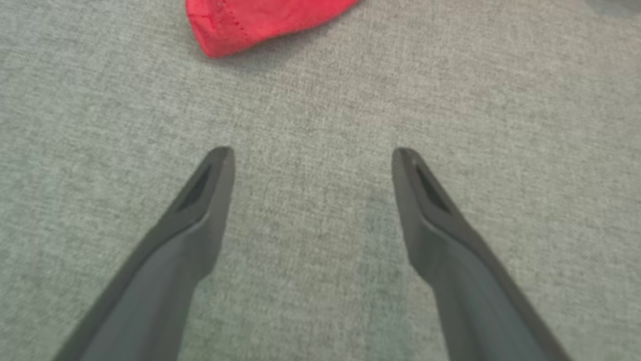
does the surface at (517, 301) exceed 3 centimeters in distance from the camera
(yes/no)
yes
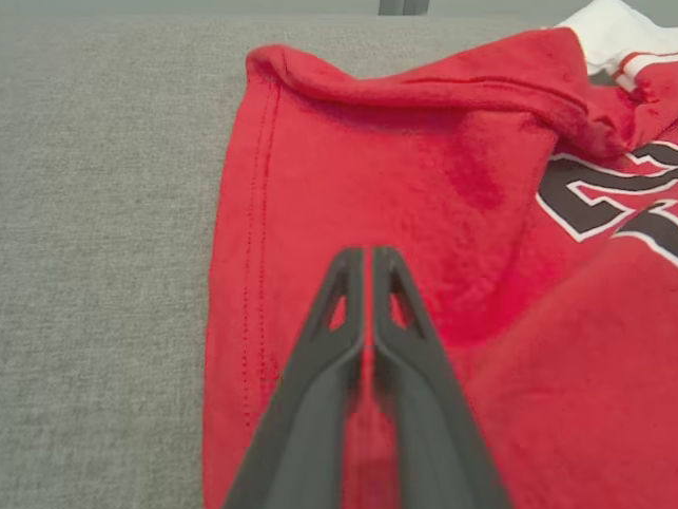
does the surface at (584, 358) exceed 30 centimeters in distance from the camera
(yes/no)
no
